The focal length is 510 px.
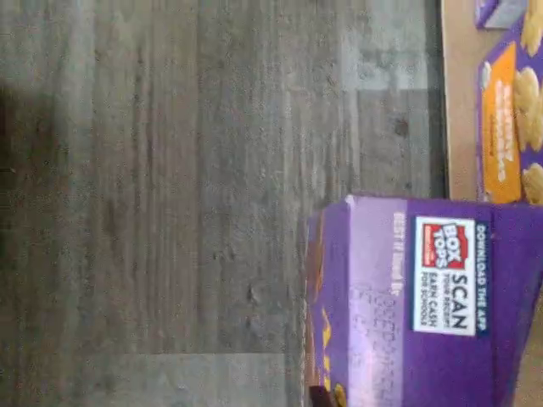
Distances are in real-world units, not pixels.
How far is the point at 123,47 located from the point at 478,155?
34.8cm

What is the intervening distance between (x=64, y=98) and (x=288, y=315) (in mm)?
302

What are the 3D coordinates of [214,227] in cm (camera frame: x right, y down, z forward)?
(-6.1, 1.4, 48.4)

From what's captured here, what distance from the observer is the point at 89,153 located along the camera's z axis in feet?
1.627

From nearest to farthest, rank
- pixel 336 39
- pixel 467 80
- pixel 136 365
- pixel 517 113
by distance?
pixel 517 113 < pixel 467 80 < pixel 136 365 < pixel 336 39

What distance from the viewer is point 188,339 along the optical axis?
18.58 inches

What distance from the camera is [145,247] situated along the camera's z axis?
19.04 inches

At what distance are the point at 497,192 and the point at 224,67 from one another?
0.281 metres

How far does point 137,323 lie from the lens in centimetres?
47.5

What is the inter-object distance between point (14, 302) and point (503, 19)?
49.1 centimetres

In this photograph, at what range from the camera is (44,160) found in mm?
496

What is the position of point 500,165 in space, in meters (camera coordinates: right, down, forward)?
(0.155, -0.033, 0.361)

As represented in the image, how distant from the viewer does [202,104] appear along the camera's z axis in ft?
1.637

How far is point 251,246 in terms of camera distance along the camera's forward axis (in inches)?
18.93

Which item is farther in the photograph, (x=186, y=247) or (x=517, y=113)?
(x=186, y=247)

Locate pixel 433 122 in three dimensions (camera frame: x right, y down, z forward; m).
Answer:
(0.148, -0.086, 0.491)

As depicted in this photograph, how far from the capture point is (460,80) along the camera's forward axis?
425mm

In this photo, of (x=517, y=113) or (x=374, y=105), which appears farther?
(x=374, y=105)

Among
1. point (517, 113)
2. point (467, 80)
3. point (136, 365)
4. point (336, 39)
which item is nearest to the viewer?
point (517, 113)

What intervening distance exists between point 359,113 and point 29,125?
321 mm

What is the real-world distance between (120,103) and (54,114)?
0.211ft

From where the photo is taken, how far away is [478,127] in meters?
0.410
